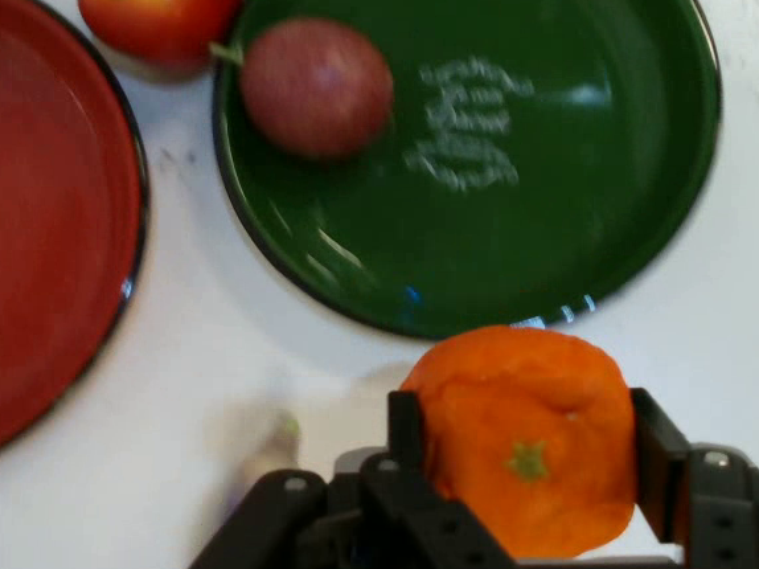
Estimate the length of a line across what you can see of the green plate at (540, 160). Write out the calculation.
Actual size ≈ 21.5 cm
Opposite edges: (218, 156), (712, 156)
Size in the image = 712 - 218 = 494 px
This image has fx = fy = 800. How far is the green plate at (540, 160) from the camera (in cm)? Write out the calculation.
Distance = focal length × actual size / size in the image = 800 × 21.5 / 494 = 34.8 cm
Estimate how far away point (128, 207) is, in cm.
35.3
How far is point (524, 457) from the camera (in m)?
0.158
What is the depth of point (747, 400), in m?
0.359
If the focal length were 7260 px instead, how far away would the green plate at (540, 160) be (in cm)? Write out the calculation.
Distance = focal length × actual size / size in the image = 7260 × 21.5 / 494 = 316.0 cm
